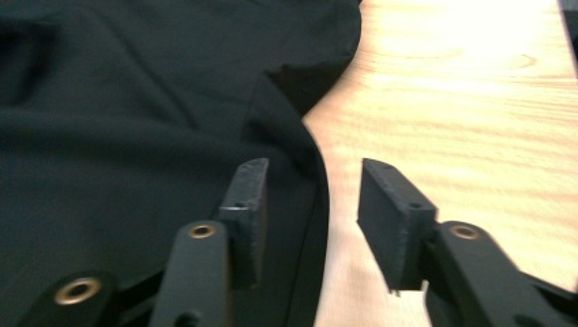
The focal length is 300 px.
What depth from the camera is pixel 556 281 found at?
0.406 feet

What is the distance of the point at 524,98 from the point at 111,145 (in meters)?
0.247

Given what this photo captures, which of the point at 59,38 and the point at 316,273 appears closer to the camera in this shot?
the point at 316,273

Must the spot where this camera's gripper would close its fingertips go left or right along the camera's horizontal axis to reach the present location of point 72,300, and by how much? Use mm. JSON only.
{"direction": "left", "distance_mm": 48}

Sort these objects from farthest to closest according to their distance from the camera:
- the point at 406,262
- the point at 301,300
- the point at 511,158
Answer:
the point at 511,158 → the point at 301,300 → the point at 406,262

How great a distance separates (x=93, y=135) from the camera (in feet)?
0.586

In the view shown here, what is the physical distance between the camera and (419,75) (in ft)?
0.630

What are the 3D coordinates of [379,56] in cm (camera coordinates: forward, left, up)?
(20.5, -6.3, 7.4)

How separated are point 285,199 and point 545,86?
0.561 ft

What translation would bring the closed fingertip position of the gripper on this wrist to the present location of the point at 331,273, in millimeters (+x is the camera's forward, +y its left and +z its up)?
(18, -10, -42)

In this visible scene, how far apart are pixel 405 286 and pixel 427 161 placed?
10.0 cm

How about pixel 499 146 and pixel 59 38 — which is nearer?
pixel 499 146

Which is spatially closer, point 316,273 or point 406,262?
point 406,262

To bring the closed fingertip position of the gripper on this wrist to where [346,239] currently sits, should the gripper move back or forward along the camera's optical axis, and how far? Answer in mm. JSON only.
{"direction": "forward", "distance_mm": 29}

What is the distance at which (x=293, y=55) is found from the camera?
20.8 cm

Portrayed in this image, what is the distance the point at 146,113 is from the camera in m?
0.193

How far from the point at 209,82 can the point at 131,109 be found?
0.054 m

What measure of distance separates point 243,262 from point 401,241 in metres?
0.040

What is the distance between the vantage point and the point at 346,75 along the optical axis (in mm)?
199

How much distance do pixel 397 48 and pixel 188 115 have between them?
15.0 cm

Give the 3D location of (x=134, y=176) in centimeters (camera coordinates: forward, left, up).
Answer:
(17.0, 8.9, -0.8)

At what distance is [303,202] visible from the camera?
0.147 m

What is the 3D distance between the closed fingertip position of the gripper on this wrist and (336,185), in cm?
4.9

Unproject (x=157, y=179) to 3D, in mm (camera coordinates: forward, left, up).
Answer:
(168, 74, -9)

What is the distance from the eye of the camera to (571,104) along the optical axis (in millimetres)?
168

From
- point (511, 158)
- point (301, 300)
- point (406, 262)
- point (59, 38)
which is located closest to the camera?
point (406, 262)

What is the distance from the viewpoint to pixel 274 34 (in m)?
0.224
